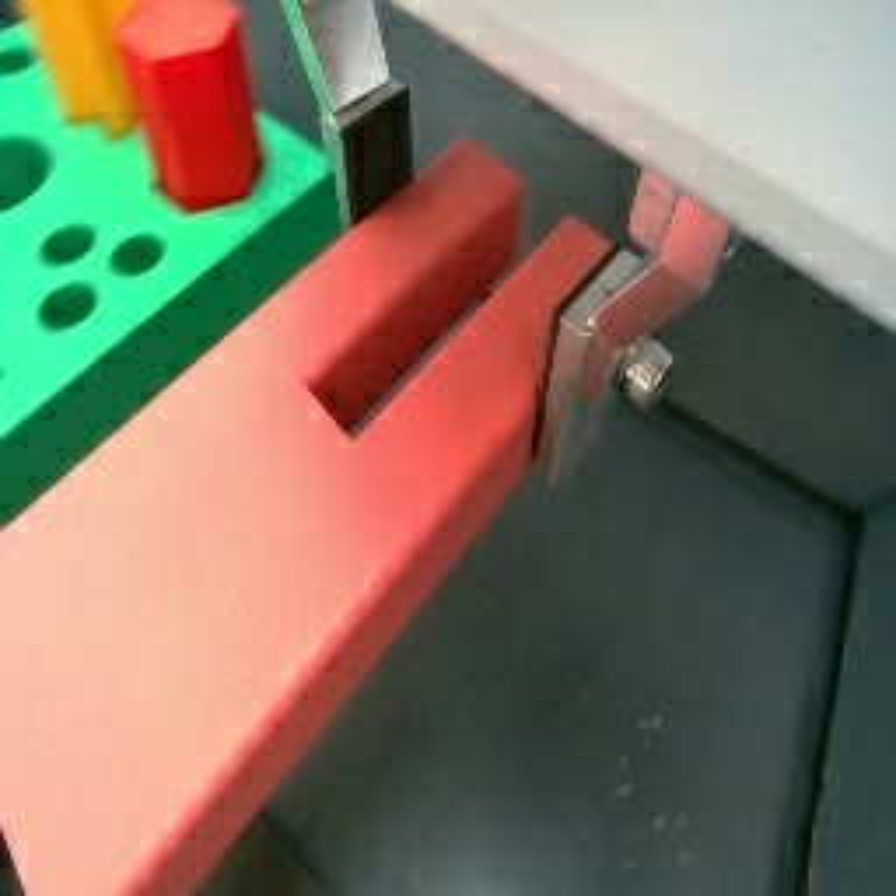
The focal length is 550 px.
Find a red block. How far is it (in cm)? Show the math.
Location: (187, 71)
Opposite edges: (141, 109), (251, 92)
Apparent size = √((251 - 141)² + (109 - 92)²) = 111 px
Real size ≈ 4.5 cm
Depth = focal length × real size / apparent size = 550 × 4.5 / 111 = 22.3 cm
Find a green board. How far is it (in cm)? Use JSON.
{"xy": [110, 292], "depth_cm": 22.0}
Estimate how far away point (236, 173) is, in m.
0.244
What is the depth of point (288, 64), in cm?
34.0
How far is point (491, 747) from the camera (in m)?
0.192
